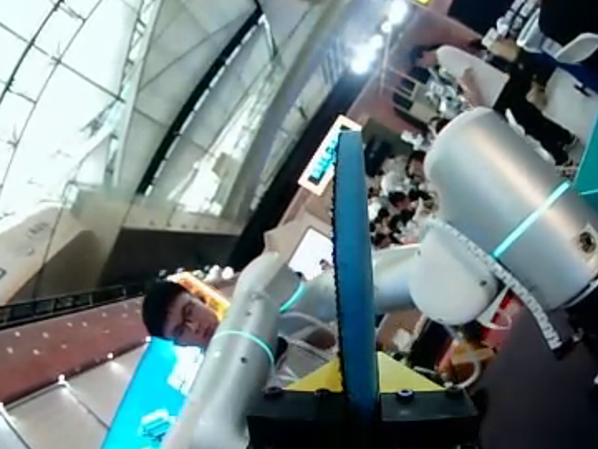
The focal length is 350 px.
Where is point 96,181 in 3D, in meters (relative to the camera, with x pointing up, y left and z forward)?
(0.611, 2.984, 4.458)

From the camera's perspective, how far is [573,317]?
8.65 inches

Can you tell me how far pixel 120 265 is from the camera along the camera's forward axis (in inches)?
201.89

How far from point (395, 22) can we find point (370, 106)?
1.876 metres

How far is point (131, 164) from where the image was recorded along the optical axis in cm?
493.1

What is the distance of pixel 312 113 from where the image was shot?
7.237 m

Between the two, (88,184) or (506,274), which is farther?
(88,184)

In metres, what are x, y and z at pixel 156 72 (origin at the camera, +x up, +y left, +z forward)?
(2.184, 2.178, 4.489)

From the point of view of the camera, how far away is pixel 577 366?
1.479ft

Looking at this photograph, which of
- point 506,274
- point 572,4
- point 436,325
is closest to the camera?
point 506,274

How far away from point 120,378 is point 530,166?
3.564 m

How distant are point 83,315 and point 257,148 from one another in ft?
14.601

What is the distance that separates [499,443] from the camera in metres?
0.540

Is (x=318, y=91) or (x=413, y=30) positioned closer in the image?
(x=413, y=30)

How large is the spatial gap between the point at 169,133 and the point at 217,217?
2.190m

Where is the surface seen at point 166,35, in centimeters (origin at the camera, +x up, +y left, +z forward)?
(265.9, 202.9, 425.5)

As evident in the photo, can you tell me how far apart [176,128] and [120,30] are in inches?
79.54

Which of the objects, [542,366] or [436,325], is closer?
[542,366]

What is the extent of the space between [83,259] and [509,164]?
545.8 cm

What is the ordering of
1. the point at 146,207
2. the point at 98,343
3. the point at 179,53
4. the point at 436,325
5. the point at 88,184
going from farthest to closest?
1. the point at 146,207
2. the point at 179,53
3. the point at 88,184
4. the point at 98,343
5. the point at 436,325

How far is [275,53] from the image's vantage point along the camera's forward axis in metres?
6.054

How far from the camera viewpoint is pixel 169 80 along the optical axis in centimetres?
478.9

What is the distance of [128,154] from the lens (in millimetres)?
4798
